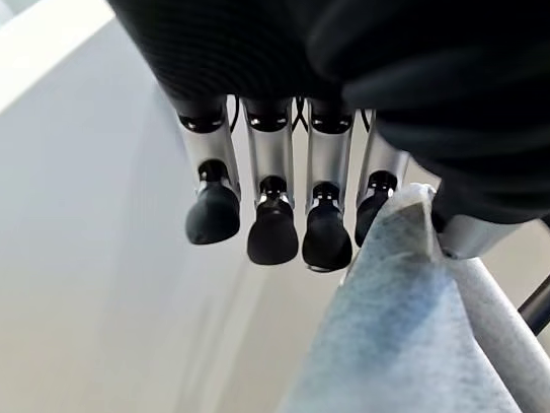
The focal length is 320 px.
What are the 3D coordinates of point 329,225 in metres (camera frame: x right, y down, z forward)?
(0.023, 0.008, 0.133)

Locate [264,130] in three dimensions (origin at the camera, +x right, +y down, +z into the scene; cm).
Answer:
(-0.4, -3.1, 13.4)

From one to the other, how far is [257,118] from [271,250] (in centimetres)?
5.4

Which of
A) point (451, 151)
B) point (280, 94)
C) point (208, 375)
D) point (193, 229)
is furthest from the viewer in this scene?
point (208, 375)

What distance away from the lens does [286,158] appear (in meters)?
0.146

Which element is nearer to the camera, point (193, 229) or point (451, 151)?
point (451, 151)

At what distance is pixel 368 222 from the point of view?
0.409 feet

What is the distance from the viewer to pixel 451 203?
0.079 m

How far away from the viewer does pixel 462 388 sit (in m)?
0.057

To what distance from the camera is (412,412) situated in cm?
5.5

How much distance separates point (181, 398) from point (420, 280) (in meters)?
0.565

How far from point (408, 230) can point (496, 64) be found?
1.83 inches

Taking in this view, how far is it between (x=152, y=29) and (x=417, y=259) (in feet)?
0.259

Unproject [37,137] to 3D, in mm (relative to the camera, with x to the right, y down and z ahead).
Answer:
(-169, -48, 244)

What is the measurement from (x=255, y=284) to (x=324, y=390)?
56.2cm

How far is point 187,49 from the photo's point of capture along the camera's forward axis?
7.3 cm

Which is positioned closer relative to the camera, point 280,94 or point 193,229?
point 280,94

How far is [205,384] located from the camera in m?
0.540

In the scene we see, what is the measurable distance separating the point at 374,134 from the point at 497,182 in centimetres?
7.0

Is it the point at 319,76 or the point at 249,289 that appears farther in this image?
the point at 249,289

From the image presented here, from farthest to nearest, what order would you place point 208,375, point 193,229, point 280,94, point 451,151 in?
point 208,375, point 193,229, point 280,94, point 451,151

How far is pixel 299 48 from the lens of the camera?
6.8 centimetres

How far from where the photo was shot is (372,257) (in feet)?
0.274
